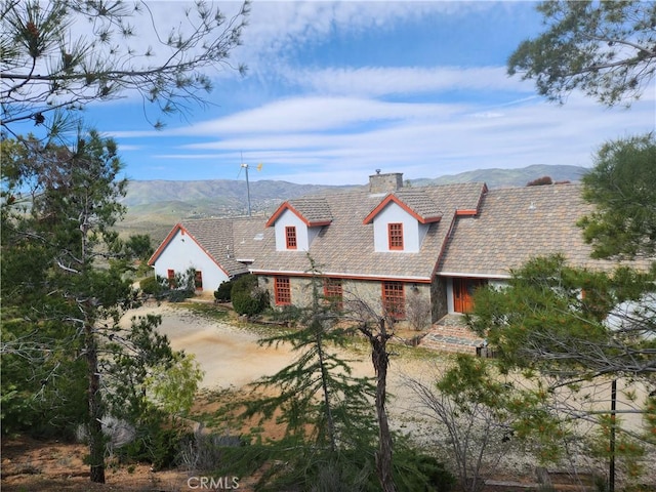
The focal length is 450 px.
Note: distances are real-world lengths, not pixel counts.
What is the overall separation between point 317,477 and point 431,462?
2810 mm

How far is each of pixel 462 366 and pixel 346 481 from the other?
2.18 meters

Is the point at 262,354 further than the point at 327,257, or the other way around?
the point at 327,257

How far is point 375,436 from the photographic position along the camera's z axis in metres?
6.65

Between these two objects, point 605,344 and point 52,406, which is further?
point 52,406

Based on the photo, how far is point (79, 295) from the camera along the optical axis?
7.23 meters

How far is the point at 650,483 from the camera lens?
8.03 metres

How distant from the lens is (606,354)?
5691 mm

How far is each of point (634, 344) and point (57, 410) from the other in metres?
8.86

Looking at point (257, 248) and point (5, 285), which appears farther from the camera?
point (257, 248)

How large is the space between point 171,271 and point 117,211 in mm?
21724

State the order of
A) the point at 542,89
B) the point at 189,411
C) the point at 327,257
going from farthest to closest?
the point at 327,257, the point at 189,411, the point at 542,89

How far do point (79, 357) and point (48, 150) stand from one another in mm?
3867

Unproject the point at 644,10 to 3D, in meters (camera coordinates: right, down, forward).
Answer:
(4.96, -3.69, 7.11)

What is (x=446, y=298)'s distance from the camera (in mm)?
18922

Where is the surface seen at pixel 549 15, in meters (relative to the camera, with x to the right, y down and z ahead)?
(3.78, -3.92, 7.72)

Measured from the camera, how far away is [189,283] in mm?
27234

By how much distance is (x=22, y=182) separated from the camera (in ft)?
19.3

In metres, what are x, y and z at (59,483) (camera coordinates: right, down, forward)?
(-4.60, 4.07, 7.77)

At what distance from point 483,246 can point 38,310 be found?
614 inches

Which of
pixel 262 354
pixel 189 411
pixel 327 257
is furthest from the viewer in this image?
pixel 327 257

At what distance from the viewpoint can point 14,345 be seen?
231 inches

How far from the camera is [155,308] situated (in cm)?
2512
